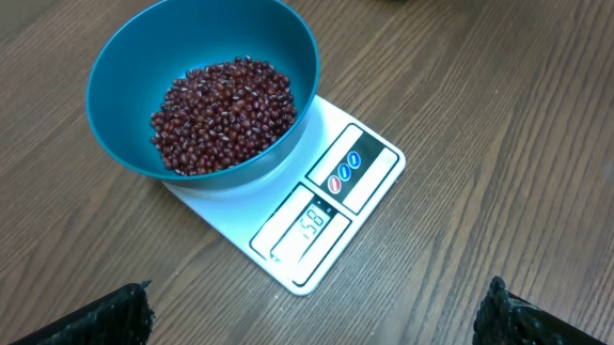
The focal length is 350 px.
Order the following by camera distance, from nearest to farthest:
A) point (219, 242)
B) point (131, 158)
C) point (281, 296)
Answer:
point (131, 158)
point (281, 296)
point (219, 242)

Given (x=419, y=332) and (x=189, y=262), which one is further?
(x=189, y=262)

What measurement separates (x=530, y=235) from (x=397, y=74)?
195mm

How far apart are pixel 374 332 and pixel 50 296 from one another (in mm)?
269

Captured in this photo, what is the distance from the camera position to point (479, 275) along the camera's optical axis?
0.268 metres

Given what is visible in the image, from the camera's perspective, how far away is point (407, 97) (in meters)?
0.343

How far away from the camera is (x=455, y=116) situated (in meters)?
0.330

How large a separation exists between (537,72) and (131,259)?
0.425 meters

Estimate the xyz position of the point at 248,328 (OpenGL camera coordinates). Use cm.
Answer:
(-4.6, -12.2, -26.8)

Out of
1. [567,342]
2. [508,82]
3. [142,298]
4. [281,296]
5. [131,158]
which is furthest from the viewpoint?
[508,82]

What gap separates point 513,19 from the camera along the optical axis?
374 millimetres

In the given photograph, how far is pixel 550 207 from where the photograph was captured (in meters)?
0.285

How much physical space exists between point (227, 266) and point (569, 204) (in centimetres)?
29.5

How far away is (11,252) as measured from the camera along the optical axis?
31.5 cm

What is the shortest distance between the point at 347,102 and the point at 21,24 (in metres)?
0.418

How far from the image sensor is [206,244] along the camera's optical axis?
0.300 meters

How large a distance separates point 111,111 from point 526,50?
1.297ft

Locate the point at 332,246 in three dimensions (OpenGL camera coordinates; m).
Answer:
(0.021, -0.059, -0.274)

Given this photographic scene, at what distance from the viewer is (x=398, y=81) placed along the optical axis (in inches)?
13.87

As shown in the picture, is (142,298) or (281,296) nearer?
(142,298)

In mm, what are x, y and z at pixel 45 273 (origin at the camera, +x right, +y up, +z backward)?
(-226, -88, -303)

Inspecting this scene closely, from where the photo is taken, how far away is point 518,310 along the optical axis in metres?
0.078
